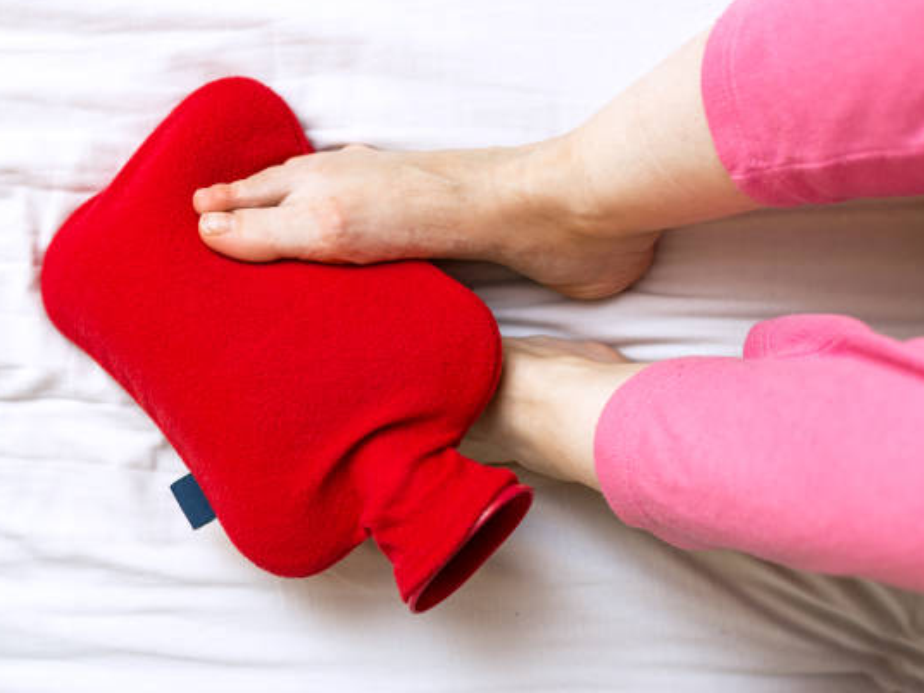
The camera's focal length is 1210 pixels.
the red fleece cover span across: 0.172 m
object length the red fleece cover: 0.290 m
the red fleece cover z distance from camera: 0.656 m
